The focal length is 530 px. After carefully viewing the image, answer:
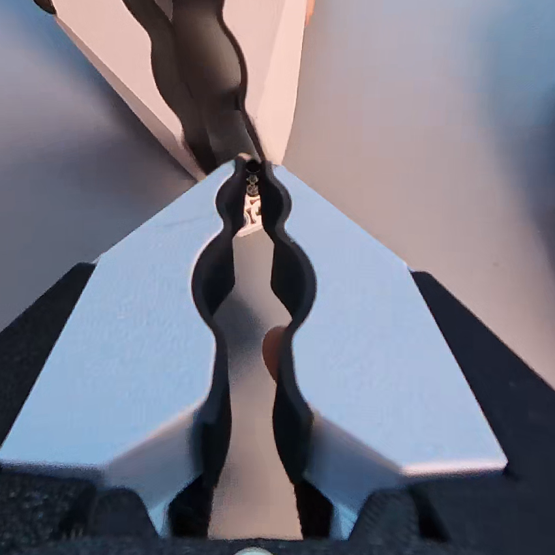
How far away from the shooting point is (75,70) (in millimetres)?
170

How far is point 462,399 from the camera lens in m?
0.075

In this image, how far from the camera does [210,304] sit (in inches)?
4.11

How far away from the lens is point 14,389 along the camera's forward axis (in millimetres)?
74

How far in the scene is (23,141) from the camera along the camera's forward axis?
0.168 metres

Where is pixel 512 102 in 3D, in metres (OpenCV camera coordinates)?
(0.078, -0.060, 0.172)

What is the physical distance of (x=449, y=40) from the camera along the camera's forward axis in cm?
17.3

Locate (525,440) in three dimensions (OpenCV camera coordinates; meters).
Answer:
(0.031, 0.020, 0.071)

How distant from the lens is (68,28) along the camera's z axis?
0.127 meters

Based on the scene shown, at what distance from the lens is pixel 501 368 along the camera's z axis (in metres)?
0.080
